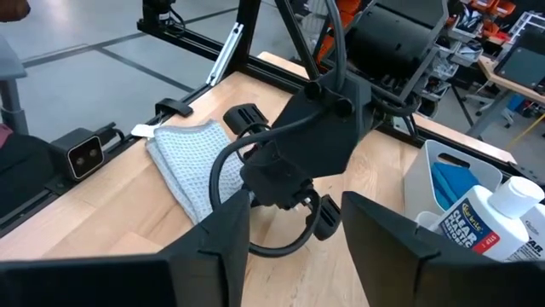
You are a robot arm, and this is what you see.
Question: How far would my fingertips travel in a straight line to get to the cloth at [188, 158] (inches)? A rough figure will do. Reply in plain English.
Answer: The gap is 12 in.

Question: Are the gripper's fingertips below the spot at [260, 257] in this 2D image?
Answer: No.

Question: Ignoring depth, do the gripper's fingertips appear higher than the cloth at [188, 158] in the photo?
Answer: No.

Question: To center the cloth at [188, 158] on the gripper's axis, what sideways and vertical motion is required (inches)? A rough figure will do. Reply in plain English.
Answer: It's 5 in left and 3 in down.

